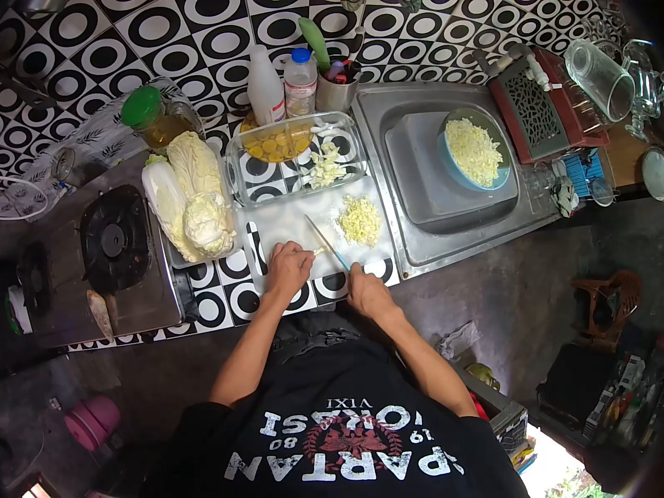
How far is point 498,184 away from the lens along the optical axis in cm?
51.0

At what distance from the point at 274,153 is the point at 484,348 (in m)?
1.81

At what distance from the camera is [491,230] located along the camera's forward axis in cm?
62.0

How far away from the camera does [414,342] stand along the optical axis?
0.39 meters

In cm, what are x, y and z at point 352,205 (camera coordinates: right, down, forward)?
(4.6, -9.6, 56.4)

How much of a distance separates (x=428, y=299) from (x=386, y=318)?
3.810 ft

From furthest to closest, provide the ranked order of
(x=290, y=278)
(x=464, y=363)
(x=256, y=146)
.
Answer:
(x=464, y=363)
(x=256, y=146)
(x=290, y=278)

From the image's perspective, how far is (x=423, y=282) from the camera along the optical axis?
56.86 inches

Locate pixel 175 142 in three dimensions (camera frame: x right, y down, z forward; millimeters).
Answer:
(-292, -203, 387)

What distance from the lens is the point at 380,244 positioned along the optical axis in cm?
58.2

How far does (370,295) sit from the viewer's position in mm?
446

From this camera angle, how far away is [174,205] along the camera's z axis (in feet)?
1.26

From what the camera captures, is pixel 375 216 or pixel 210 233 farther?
pixel 375 216

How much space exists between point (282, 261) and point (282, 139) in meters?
0.29

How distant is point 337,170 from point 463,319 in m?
1.42

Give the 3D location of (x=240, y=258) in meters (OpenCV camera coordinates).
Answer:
(-0.204, 0.022, 0.549)

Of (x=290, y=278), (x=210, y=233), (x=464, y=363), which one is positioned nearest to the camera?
(x=210, y=233)

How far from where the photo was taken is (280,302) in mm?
460

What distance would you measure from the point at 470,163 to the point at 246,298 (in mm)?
606

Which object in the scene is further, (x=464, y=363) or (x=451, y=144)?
(x=464, y=363)

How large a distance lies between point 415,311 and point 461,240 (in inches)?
37.12

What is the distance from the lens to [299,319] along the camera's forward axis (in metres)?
0.54

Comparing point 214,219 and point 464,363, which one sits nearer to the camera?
point 214,219
